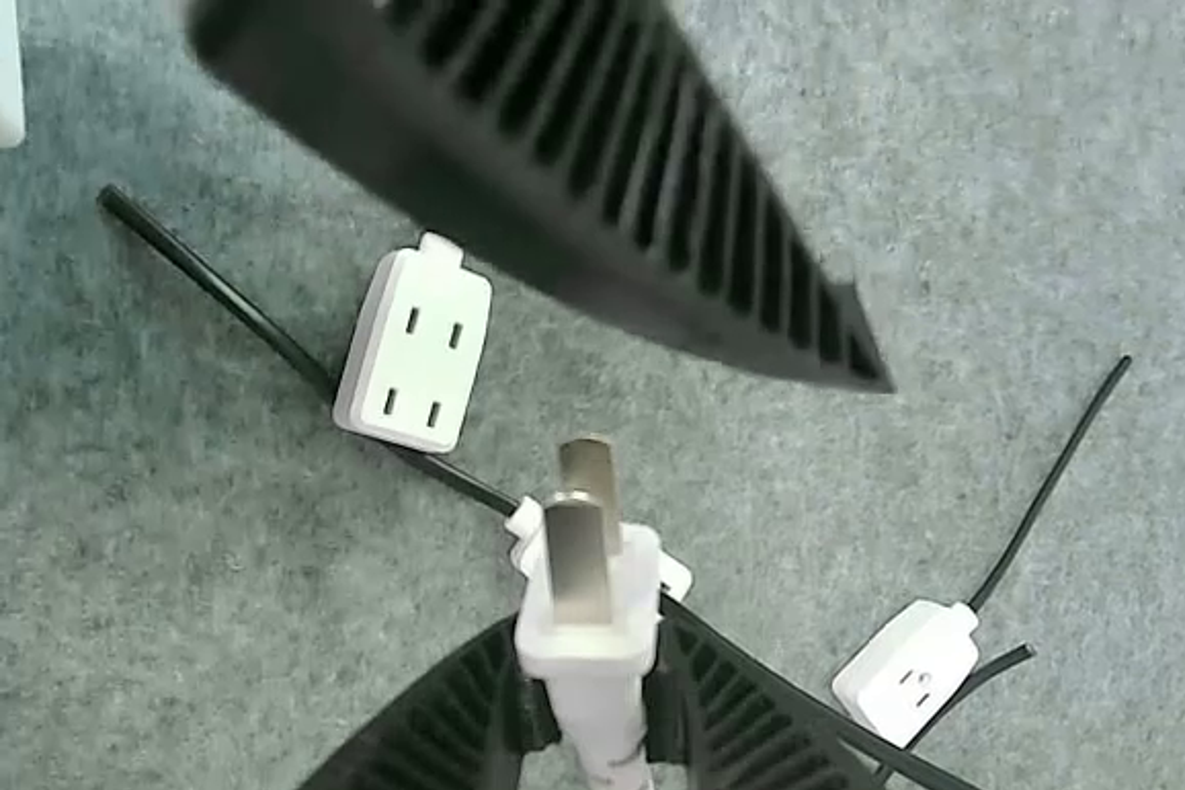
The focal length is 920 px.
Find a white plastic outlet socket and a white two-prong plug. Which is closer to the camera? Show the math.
White plastic outlet socket: pixel (417, 343), depth: about 24.2 cm
White two-prong plug: pixel (583, 583), depth: about 10.7 cm
Comparison: 10.7 < 24.2
Answer: white two-prong plug
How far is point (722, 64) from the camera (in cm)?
28.9
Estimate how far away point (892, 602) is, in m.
0.343
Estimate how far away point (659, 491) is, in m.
0.298
